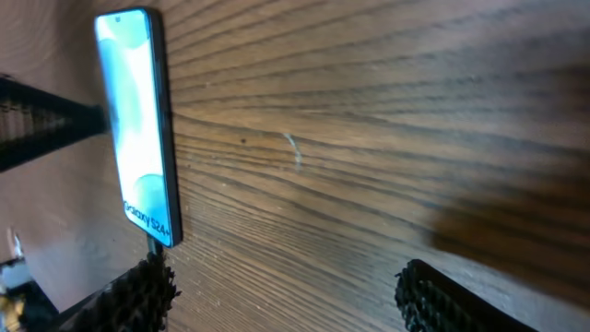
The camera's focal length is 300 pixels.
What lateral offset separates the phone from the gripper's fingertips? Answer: left by 10.1 centimetres
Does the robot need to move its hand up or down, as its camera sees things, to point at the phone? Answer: up
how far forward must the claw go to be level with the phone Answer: 12.5 centimetres
